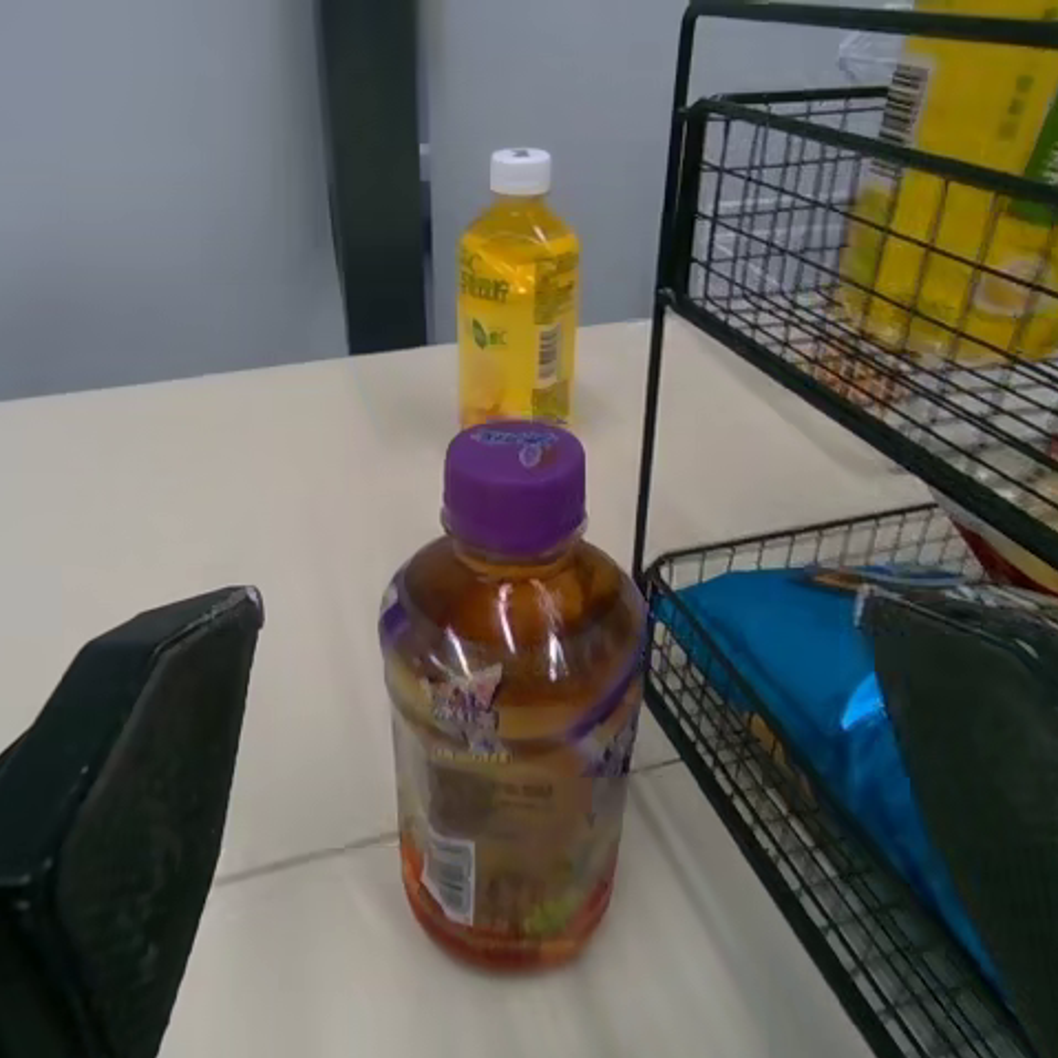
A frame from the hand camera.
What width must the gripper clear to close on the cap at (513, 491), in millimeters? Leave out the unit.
28
